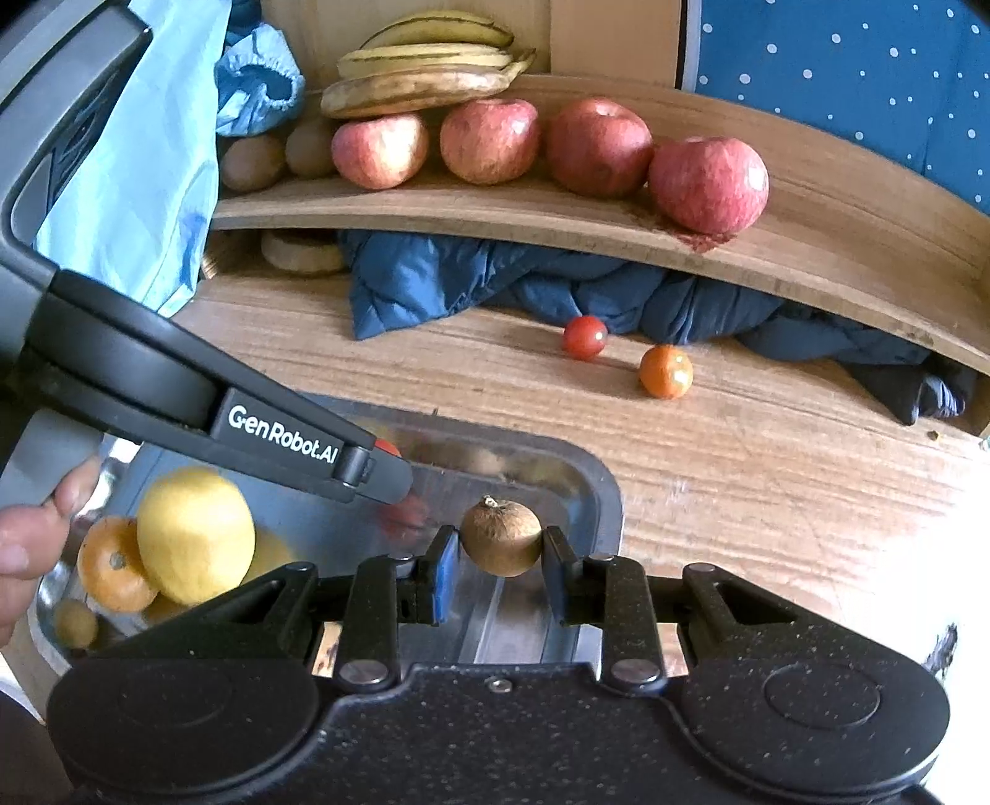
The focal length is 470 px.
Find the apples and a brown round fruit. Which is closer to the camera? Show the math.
Apples: pixel (380, 150), depth ≈ 25.0 cm
Brown round fruit: pixel (500, 537), depth ≈ 13.7 cm
Comparison: 13.7 < 25.0
Answer: brown round fruit
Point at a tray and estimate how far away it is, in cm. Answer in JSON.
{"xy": [602, 496], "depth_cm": 19.6}
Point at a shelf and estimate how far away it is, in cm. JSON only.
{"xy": [495, 210], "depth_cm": 25.6}
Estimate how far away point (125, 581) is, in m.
0.15
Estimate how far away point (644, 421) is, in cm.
23.9
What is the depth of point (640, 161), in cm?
23.1
